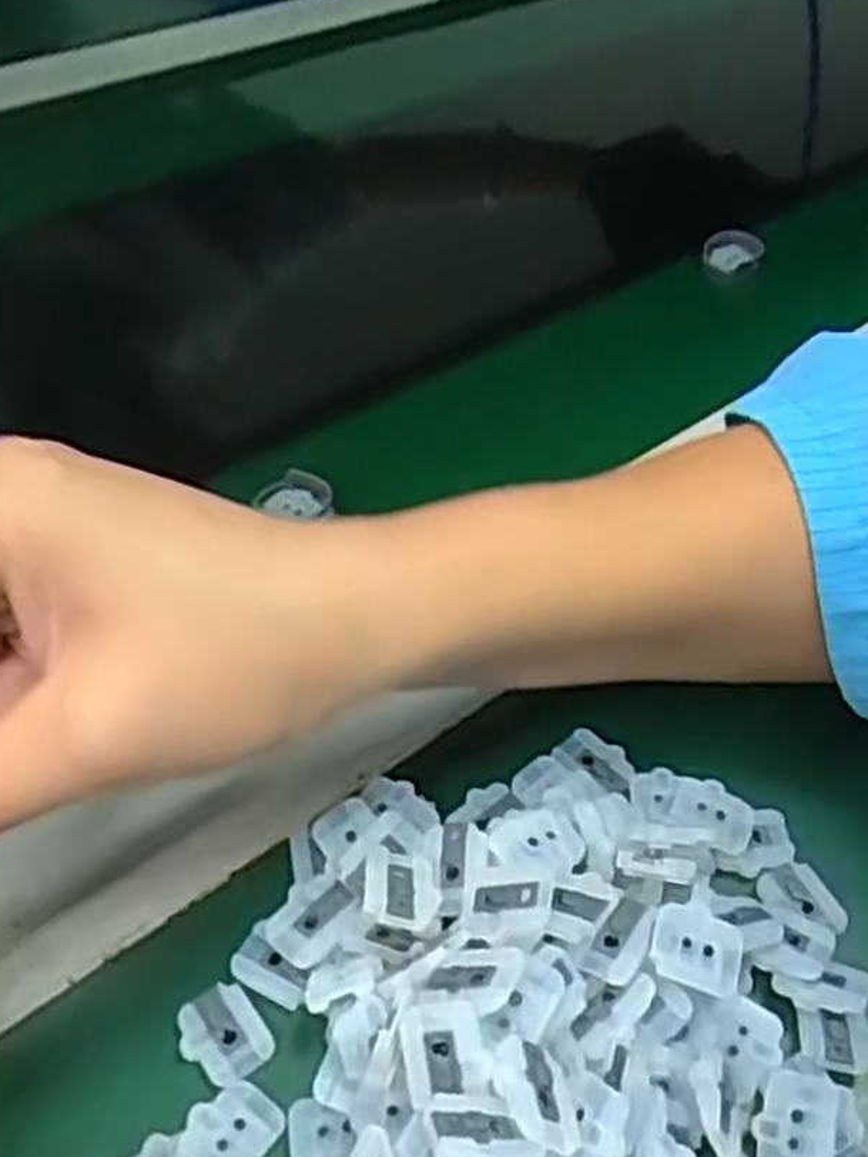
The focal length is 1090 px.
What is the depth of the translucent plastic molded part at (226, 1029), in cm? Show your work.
Edges: (197, 996), (248, 1078)
Physical span ≈ 2.2 cm
Span in pixels = √((248 - 197)² + (1078 - 996)²) = 97 px
Distance = focal length · physical span / span in pixels = 1090 · 2.2 / 97 = 24.7 cm
